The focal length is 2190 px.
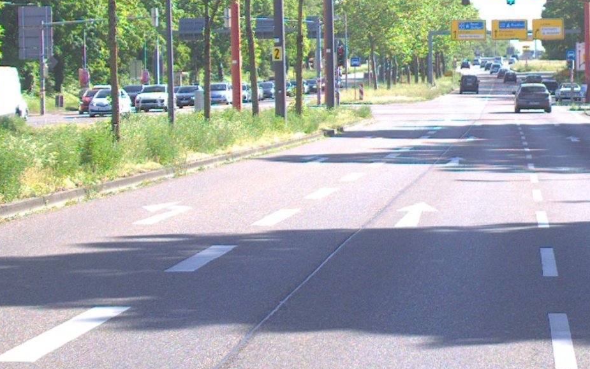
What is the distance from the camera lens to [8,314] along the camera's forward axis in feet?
46.5

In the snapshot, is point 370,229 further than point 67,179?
No

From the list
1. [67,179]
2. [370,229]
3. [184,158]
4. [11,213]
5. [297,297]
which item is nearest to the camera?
[297,297]

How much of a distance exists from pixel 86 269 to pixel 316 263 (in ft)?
6.55

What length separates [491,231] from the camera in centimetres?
2193

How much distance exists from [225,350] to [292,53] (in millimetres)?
51336

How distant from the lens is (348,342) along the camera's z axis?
41.7 feet

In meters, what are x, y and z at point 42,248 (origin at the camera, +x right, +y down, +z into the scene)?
(-2.25, 0.57, 19.61)

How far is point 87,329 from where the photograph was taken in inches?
522

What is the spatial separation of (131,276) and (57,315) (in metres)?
2.80

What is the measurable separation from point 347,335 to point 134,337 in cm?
127

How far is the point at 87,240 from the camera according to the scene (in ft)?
67.3

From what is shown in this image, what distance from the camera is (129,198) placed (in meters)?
27.7

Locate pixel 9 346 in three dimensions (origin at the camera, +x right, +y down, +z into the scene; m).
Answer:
(-1.62, 0.91, 12.54)

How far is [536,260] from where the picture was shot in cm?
1866

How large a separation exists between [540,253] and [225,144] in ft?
77.5

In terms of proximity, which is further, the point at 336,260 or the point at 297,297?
the point at 336,260

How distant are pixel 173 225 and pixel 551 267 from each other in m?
5.78

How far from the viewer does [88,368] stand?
454 inches

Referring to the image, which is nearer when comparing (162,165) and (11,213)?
(11,213)

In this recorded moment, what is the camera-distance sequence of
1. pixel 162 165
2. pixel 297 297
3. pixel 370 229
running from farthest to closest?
1. pixel 162 165
2. pixel 370 229
3. pixel 297 297

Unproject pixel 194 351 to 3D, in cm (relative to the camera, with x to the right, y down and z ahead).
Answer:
(-56, 93, 1233)

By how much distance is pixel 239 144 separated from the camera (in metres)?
44.2
